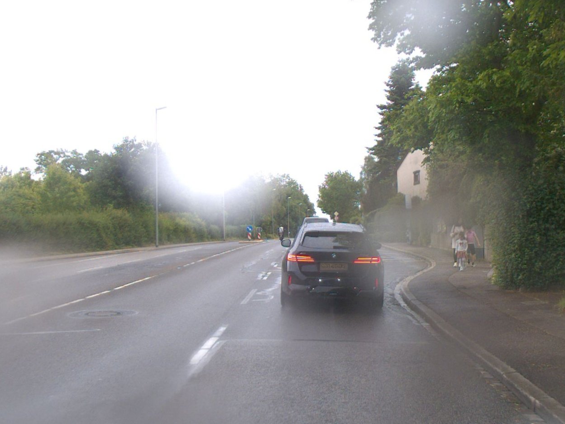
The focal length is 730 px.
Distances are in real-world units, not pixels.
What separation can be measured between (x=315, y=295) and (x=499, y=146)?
558cm

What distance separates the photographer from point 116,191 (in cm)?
5588

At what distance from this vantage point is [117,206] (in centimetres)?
5567

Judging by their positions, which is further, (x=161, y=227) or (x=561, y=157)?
(x=161, y=227)

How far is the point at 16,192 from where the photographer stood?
4199 centimetres

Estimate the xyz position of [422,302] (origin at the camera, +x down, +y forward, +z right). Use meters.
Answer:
(1.65, 13.88, 2.69)

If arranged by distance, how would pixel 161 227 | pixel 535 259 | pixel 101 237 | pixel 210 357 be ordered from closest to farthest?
pixel 210 357, pixel 535 259, pixel 101 237, pixel 161 227

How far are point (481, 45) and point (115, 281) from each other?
11.6 metres

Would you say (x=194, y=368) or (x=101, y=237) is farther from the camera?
(x=101, y=237)

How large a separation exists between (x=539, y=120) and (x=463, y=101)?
223 centimetres

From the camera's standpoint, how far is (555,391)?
6.26 m

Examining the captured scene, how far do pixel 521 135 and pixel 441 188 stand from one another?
56.7ft

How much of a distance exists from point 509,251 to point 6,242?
29.8 m

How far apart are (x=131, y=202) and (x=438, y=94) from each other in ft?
143

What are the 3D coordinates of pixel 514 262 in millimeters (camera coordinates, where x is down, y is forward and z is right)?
(973, 14481, 4681)

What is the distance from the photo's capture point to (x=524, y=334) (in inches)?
370

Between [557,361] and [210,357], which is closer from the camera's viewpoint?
[557,361]

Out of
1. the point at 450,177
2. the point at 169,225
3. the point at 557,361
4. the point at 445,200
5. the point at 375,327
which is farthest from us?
the point at 169,225

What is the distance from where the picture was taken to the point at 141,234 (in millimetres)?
55285

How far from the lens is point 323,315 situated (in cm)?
1217

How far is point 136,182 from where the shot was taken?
5594 cm

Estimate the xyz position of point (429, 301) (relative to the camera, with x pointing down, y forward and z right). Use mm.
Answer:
(1604, 13529, 2752)

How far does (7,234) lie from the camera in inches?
1493
